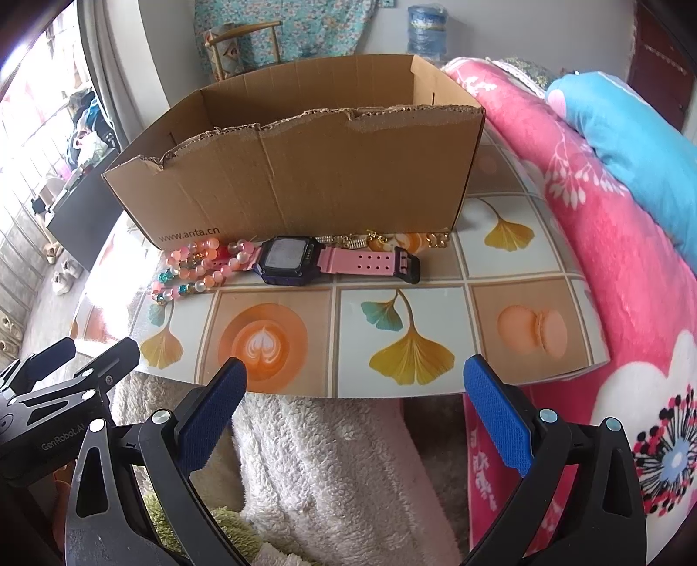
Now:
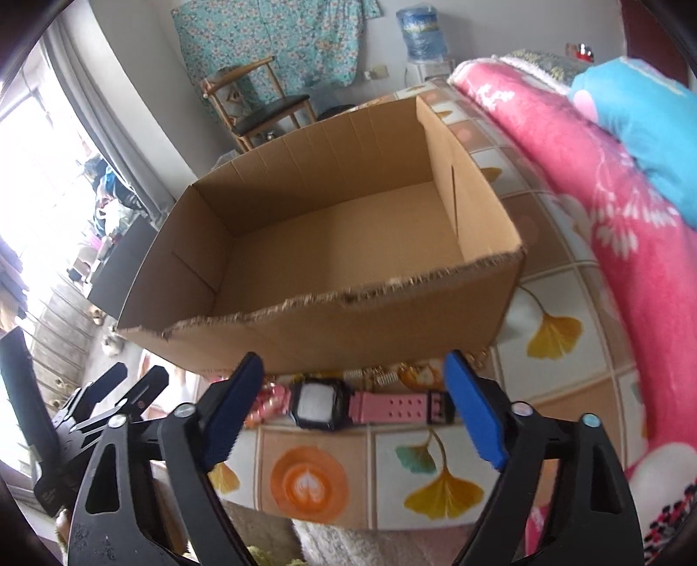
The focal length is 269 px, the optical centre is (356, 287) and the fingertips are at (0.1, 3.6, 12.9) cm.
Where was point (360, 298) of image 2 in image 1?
[364, 114]
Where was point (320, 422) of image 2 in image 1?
[287, 270]
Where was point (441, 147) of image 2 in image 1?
[426, 83]
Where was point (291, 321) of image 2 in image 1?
[301, 134]
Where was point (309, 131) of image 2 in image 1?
[319, 62]
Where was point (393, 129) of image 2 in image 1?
[388, 74]
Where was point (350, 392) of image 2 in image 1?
[321, 245]
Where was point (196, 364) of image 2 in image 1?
[168, 225]
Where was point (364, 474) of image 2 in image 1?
[326, 329]
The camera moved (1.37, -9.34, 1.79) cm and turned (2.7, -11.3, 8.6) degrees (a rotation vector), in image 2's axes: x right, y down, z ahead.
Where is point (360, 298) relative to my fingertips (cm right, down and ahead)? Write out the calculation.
In image 1: (364, 114)
Lens distortion: too large to triangulate
Depth ≈ 10.8 cm
Right of the camera = (x - centre x) × depth / focal length = (360 - 356) × 10.8 / 269 = 0.2 cm
Down from the camera = (y - centre y) × depth / focal length = (298 - 287) × 10.8 / 269 = 0.4 cm
From the fingertips = (right, down, depth) - fingertips = (0.2, 0.4, 10.8) - (0.1, 3.6, 12.9) = (0.1, -3.2, -2.1) cm
Would the fingertips close on that exact spot? no
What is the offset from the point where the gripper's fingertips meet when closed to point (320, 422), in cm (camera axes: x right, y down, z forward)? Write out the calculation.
In image 1: (287, 270)
Lens distortion: too large to triangulate
Depth ≈ 17.0 cm
Right of the camera ≈ -2.5 cm
Down from the camera ≈ 9.5 cm
From the fingertips = (right, down, depth) - fingertips = (-2.5, 9.5, 17.0) - (0.1, 3.6, 12.9) = (-2.6, 5.9, 4.1) cm
Would the fingertips close on that exact spot? no
